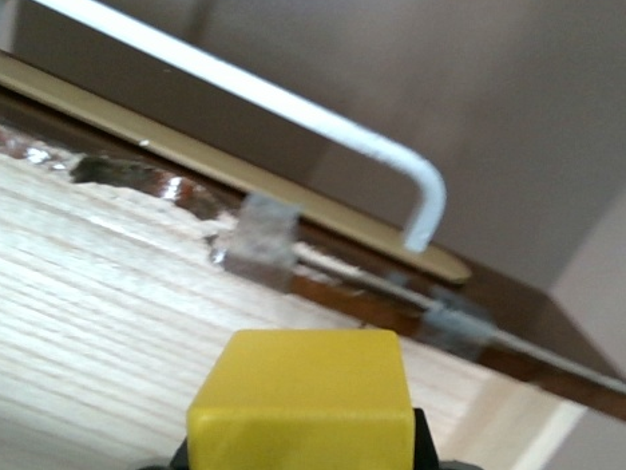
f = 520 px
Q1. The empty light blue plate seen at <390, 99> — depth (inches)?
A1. No empty light blue plate visible.

Q2. Find a handle. Give the pixel, then the depth in inches.
A2. <207, 71>, 6.2in

